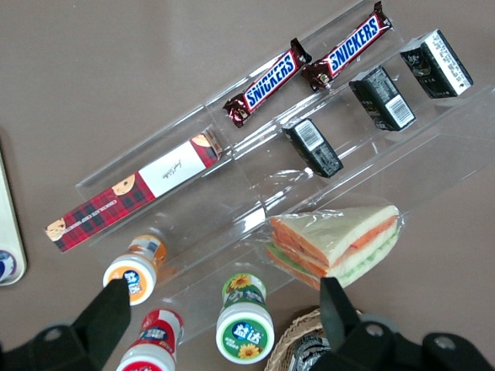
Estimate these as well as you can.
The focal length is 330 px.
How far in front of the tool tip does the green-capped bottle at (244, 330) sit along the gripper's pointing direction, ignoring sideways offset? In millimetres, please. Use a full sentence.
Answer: The fingertips would draw even with the green-capped bottle at (244, 330) after a forward move of 133 millimetres.
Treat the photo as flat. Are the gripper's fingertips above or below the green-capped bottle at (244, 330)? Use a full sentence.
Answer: In the photo, the gripper's fingertips are above the green-capped bottle at (244, 330).
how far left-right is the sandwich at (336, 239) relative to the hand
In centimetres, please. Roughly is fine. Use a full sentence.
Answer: Laterally, the sandwich at (336, 239) lies away from the gripper tips by 9 centimetres to the right.
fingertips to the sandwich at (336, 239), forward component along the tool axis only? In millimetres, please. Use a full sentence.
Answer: Counting only the direction the gripper points, the sandwich at (336, 239) is ahead of the jaw tips by 126 millimetres.
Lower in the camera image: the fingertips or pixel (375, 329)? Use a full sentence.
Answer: In the camera image, pixel (375, 329) appears lower than the fingertips.
